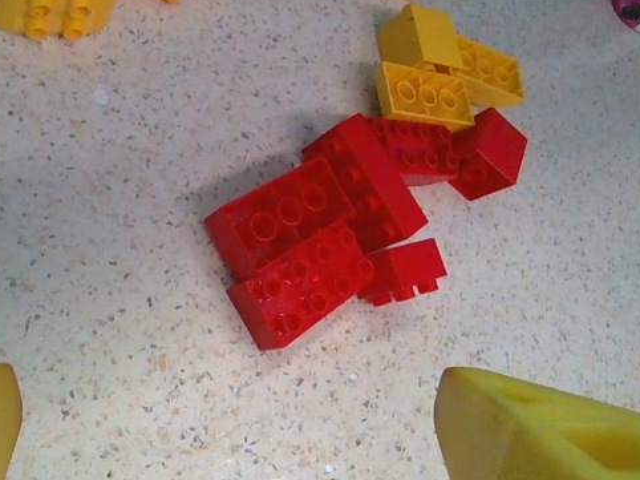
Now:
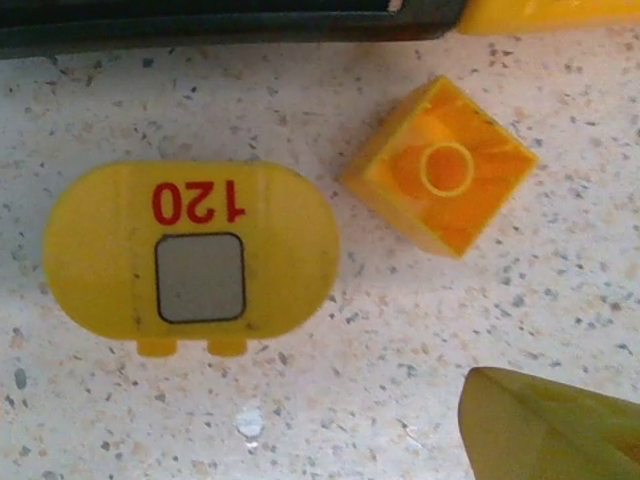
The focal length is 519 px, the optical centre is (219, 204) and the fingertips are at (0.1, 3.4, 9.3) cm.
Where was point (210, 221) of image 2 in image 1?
out of view
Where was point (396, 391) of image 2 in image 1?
[179, 79]
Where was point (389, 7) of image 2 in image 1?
out of view
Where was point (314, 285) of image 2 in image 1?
out of view
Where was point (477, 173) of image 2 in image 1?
out of view
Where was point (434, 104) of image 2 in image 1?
out of view
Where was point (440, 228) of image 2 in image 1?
out of view
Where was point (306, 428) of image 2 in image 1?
[134, 99]
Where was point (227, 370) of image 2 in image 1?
[80, 68]
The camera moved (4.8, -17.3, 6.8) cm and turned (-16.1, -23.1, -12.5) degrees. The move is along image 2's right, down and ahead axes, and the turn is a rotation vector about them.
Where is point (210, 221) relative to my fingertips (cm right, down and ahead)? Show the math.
In image 1: out of view, so can't triangulate
Depth by eye ≈ 10.9 cm
Right of the camera = (x - centre x) * depth / focal length = (210 - 219) * 10.9 / 519 = -0.2 cm
Down from the camera = (y - centre y) * depth / focal length = (221 - 204) * 10.9 / 519 = 0.4 cm
From the fingertips = (right, down, depth) - fingertips = (-0.2, 0.4, 10.9) - (0.1, 3.4, 9.3) = (-0.3, -3.0, 1.6) cm
Is that point where the fingertips would close? no
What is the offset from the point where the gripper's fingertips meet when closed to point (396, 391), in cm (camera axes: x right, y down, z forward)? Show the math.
In image 1: (179, 79)
Lens distortion: small
Corrected for the turn = (179, 79) rotated by (16.1, 23.1, 12.5) degrees = (456, -89)
Parallax in y = -89 - 391 = -480 px
Pixels from centre = -89 - 204 = -293 px
Depth = (focal length * move down - pixels from centre * move ahead) / parallax = (519 * (-17.3) - (-293) * 6.8) / (-480) = (-8978.7 - (-1992.4)) / (-480) = -6986.3 / (-480) = 14.6 cm
Right of the camera = (x - centre x) * depth / focal length = (396 - 219) * 14.6 / 519 = 5.0 cm
Down from the camera = (y - centre y) * depth / focal length = (391 - 204) * 14.6 / 519 = 5.3 cm
From the fingertips = (right, down, depth) - fingertips = (5.0, 5.3, 14.6) - (0.1, 3.4, 9.3) = (4.9, 1.9, 5.3) cm
Is that point where the fingertips would close? no
